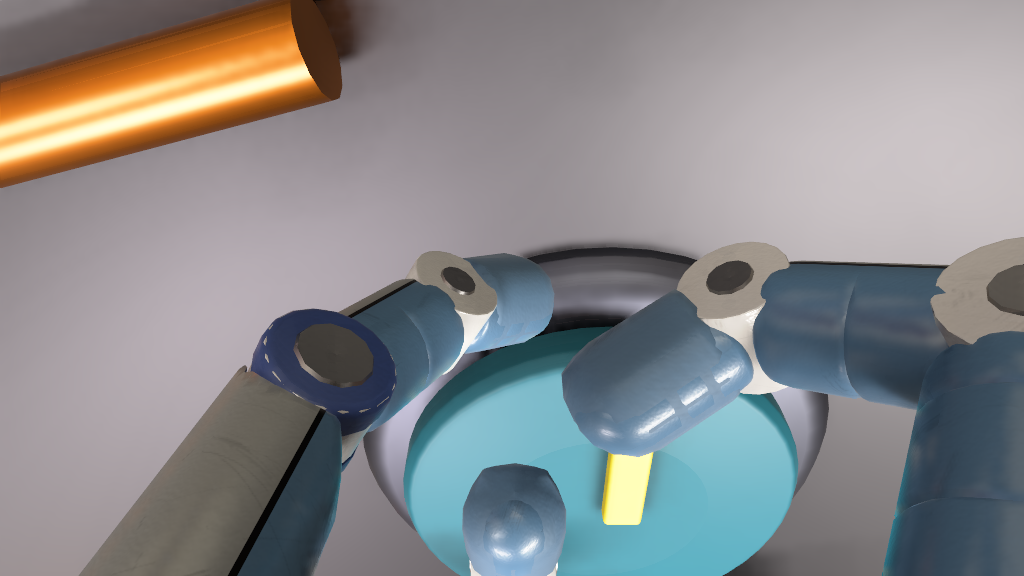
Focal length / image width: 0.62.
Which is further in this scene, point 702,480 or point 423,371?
point 702,480

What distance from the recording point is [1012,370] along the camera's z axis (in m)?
0.060

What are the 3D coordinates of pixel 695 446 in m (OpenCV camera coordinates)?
(0.063, 0.054, 0.223)

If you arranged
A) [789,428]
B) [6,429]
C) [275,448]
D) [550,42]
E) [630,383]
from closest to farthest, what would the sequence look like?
[275,448]
[630,383]
[550,42]
[789,428]
[6,429]

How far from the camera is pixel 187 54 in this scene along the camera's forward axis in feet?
0.521

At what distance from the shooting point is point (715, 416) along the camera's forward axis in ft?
0.709

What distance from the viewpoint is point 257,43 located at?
0.156 meters

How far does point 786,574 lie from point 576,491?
16.7 centimetres

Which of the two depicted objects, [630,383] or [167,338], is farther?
[167,338]

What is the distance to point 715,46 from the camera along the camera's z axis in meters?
0.182

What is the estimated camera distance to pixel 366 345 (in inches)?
3.40

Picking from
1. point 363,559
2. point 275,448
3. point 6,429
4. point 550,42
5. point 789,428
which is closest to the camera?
point 275,448

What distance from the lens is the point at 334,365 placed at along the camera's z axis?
0.265 ft

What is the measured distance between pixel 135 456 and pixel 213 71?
0.197 metres

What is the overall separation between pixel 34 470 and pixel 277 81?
0.238m

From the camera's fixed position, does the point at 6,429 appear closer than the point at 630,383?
No

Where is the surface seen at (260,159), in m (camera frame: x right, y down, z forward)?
(-0.078, -0.040, 0.201)

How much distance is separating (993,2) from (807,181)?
0.064 meters

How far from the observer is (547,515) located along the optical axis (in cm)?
10.7

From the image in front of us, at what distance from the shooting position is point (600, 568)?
0.264 m

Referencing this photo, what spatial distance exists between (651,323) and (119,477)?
28.8cm

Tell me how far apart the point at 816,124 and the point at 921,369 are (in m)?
0.144

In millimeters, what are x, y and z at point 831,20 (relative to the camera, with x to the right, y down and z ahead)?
(88, -73, 178)
